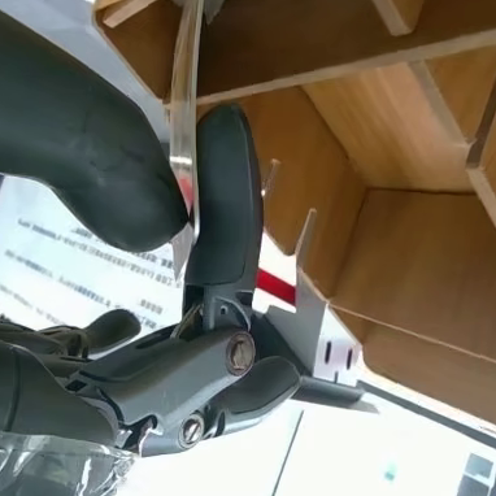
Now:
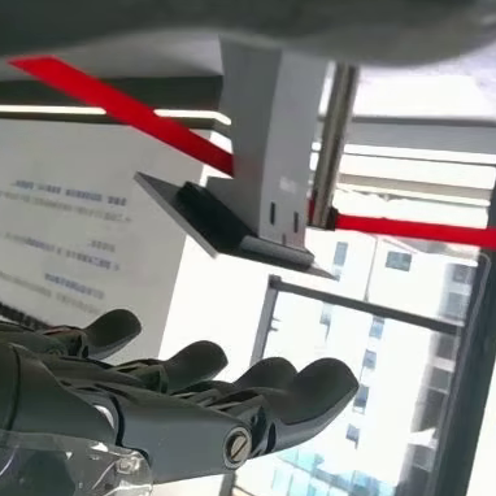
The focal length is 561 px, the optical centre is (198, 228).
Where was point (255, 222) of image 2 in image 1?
[310, 362]
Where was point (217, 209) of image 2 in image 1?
[275, 341]
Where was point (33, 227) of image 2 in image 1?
[85, 276]
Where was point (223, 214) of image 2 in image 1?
[280, 348]
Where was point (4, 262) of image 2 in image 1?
[54, 306]
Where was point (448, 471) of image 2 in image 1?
out of view
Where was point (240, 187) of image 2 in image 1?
[300, 322]
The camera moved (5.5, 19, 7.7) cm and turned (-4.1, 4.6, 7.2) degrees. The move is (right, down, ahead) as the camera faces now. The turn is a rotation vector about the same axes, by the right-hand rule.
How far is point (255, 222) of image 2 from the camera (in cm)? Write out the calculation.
In image 1: (310, 362)
Lens distortion: small
With the camera's turn undone = (310, 362) rotated by (4.1, -4.6, -7.2) degrees = (276, 307)
Disparity in y = 307 - 222 = 85 px
Pixels from centre = 307 - 228 = 79 px
Depth = (focal length · move down - pixels from centre · move ahead) / disparity = (561 · 19 - 79 · 7.7) / 85 = (10659 - 608.3) / 85 = 10050.7 / 85 = 118.2 cm
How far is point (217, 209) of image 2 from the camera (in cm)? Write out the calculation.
In image 1: (275, 341)
Lens distortion: small
With the camera's turn undone = (275, 341) rotated by (4.1, -4.6, -7.2) degrees = (240, 292)
Disparity in y = 292 - 209 = 83 px
Pixels from centre = 292 - 228 = 64 px
Depth = (focal length · move down - pixels from centre · move ahead) / disparity = (561 · 19 - 64 · 7.7) / 83 = (10659 - 492.8) / 83 = 10166.2 / 83 = 122.5 cm
